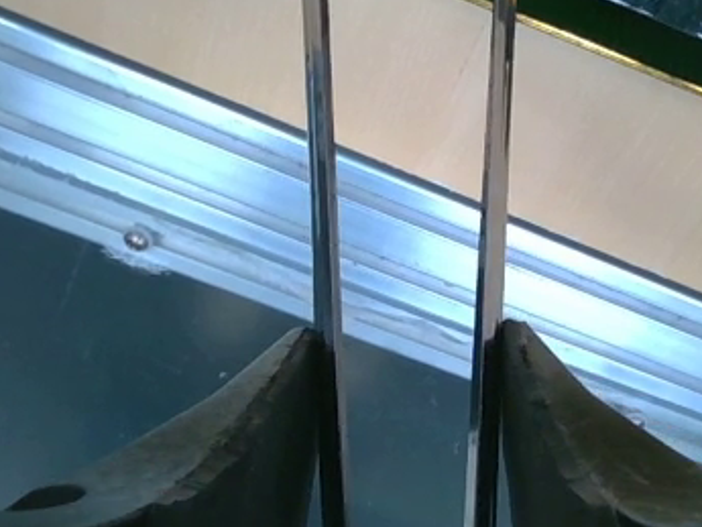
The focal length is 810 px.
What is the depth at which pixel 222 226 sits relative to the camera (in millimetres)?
343

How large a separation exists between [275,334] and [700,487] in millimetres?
313

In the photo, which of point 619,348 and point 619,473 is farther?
point 619,348

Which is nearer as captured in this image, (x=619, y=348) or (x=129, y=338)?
(x=619, y=348)

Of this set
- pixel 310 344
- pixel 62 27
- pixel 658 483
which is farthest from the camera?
pixel 62 27

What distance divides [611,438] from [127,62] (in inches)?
10.16

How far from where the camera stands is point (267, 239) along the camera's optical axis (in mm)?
343

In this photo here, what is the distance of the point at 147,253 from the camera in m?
0.359

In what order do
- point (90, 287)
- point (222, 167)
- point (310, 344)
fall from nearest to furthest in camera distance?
point (310, 344) < point (222, 167) < point (90, 287)

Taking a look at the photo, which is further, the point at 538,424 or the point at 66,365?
the point at 66,365

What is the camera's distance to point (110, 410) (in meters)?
0.435

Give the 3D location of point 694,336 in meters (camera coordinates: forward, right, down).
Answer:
(0.337, 0.150, 0.032)

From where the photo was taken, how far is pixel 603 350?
1.152ft

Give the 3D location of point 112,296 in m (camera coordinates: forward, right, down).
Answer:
(0.379, -0.107, 0.015)

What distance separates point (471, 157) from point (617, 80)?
61mm

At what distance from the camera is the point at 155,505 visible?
2.77 inches

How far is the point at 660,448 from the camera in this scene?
3.35 inches

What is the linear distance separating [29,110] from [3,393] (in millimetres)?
180

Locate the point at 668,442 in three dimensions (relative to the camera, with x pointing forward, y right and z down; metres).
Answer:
(0.381, 0.155, 0.088)

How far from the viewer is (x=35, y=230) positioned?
0.363 metres

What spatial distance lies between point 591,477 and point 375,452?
0.354 meters

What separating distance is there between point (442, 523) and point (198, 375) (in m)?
0.163

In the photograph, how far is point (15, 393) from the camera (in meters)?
0.437
